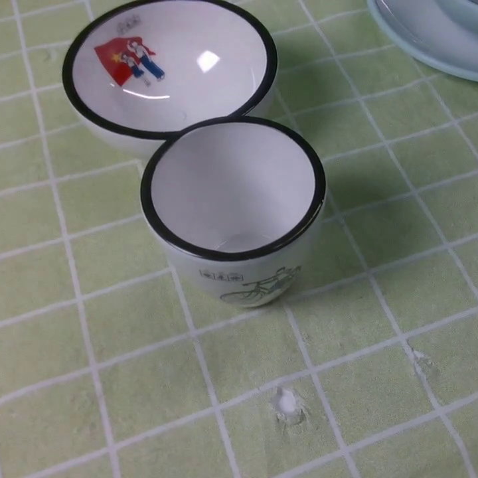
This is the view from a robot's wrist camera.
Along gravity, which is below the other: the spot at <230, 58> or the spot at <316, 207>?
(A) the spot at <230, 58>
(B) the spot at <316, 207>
(A) the spot at <230, 58>
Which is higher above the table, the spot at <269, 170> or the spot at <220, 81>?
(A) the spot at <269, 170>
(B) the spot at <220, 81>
(A) the spot at <269, 170>
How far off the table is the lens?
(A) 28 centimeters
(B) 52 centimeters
(A) 28 centimeters
